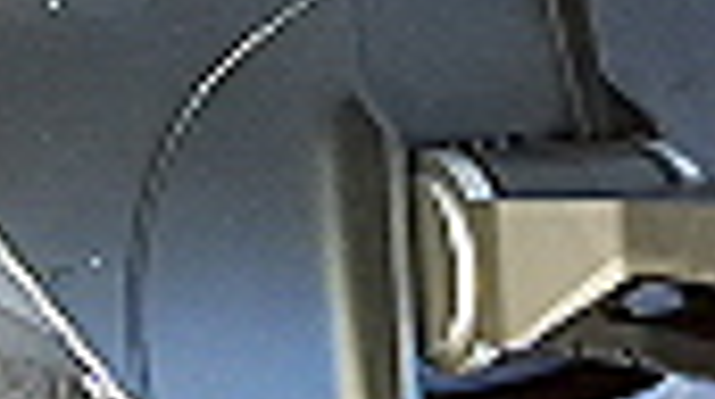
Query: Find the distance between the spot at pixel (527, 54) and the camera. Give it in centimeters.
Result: 55.3 cm
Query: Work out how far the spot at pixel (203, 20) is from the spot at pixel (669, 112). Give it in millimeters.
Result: 357 mm
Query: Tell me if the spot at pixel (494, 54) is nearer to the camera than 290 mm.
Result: Nope
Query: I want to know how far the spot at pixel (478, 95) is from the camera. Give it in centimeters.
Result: 52.8 cm
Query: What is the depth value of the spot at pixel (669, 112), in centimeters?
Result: 56.2 cm
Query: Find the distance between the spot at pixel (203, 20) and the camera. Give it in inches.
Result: 17.1 in
